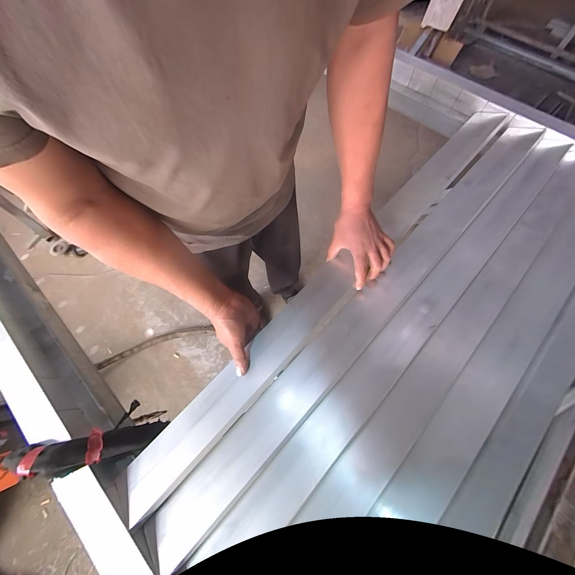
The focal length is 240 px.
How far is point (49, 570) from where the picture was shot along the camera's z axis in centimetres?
99.2

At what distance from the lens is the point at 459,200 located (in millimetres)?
570

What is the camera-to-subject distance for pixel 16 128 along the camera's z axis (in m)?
0.19

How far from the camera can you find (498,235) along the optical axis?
1.715ft

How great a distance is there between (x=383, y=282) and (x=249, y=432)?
1.277 feet

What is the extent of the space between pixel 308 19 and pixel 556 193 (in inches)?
27.55

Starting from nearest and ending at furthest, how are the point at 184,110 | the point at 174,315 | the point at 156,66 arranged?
the point at 156,66 → the point at 184,110 → the point at 174,315

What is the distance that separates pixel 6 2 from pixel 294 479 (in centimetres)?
52.8

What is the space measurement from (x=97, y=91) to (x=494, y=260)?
65.9 centimetres

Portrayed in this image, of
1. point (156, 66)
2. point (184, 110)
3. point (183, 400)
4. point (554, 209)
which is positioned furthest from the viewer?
point (183, 400)

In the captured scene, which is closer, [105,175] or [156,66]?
[156,66]

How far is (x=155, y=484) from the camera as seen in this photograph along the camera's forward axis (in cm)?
37.2

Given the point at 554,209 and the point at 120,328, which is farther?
the point at 120,328

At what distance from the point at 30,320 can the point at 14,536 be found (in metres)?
1.30

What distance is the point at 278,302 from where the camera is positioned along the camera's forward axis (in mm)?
1376

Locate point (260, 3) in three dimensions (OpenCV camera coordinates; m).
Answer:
(-0.019, -0.199, 0.169)

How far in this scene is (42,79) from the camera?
0.15m

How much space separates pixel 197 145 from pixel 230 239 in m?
0.30

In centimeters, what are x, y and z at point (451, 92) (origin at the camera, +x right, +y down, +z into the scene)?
(48.5, -57.9, 71.6)

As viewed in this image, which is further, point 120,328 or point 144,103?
point 120,328

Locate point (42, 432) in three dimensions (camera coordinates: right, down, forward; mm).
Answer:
(-408, 241, 402)

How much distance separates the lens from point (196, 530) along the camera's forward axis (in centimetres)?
35.1

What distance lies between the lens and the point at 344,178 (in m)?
0.43
